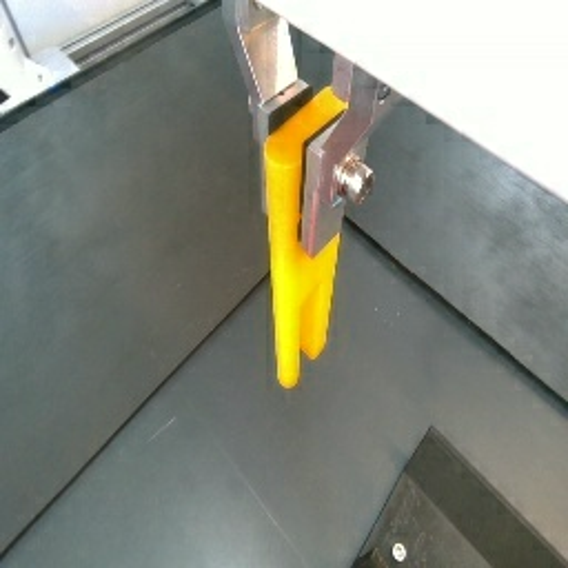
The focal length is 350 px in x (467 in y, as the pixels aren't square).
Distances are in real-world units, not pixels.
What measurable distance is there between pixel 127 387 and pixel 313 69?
0.345m

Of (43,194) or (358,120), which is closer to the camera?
(358,120)

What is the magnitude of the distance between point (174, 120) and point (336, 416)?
26.8 cm

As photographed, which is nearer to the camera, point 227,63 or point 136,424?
point 136,424

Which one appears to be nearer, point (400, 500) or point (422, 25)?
point (422, 25)

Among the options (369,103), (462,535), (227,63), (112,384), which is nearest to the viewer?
(369,103)

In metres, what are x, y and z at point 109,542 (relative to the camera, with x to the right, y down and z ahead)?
(-0.141, 0.162, 0.290)

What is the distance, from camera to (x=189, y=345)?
14.08 inches

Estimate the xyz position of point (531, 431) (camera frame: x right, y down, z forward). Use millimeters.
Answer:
(242, 104, 328)

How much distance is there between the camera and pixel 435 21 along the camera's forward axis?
0.066 metres

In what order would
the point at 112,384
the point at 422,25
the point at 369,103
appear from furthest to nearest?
the point at 112,384, the point at 369,103, the point at 422,25

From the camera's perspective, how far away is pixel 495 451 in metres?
0.320

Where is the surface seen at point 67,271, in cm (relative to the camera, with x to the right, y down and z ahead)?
(-18.1, -0.9, 29.7)

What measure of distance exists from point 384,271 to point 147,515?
0.311 meters

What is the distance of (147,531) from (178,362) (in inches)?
4.54

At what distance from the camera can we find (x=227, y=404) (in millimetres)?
342

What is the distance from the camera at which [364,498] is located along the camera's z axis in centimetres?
30.4

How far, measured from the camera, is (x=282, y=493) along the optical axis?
0.306 meters

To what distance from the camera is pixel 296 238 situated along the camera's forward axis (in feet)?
0.499

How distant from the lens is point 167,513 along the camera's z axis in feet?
0.984

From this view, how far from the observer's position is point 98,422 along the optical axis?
0.315m

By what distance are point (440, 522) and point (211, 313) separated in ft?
0.836

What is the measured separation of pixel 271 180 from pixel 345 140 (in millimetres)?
33
